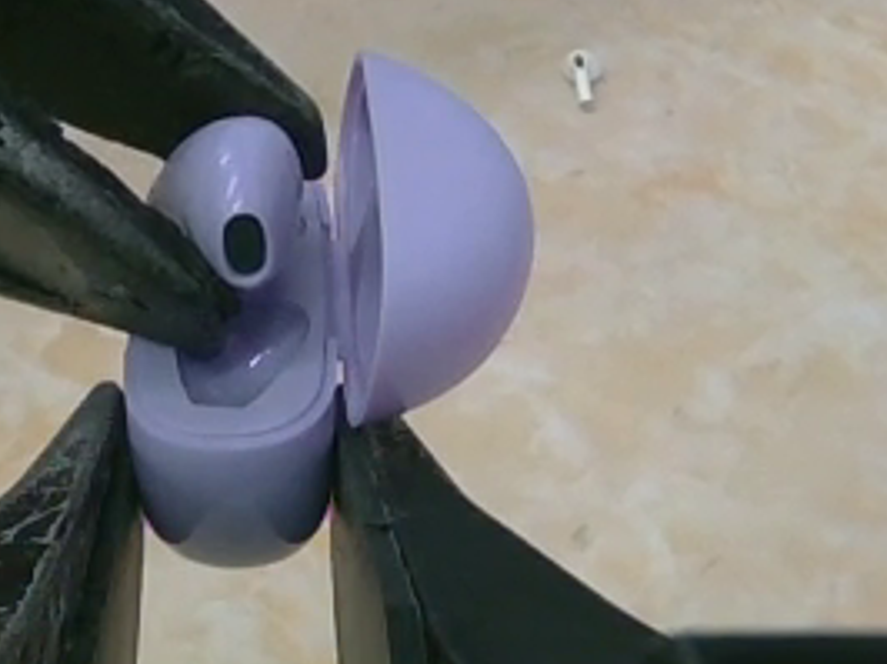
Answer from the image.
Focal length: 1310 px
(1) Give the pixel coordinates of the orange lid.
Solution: No orange lid in view, so I can't say.
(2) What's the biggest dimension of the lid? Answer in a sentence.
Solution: The object referred to as the lid is roughly 3.2 cm long.
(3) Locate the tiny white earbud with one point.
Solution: (578, 75)
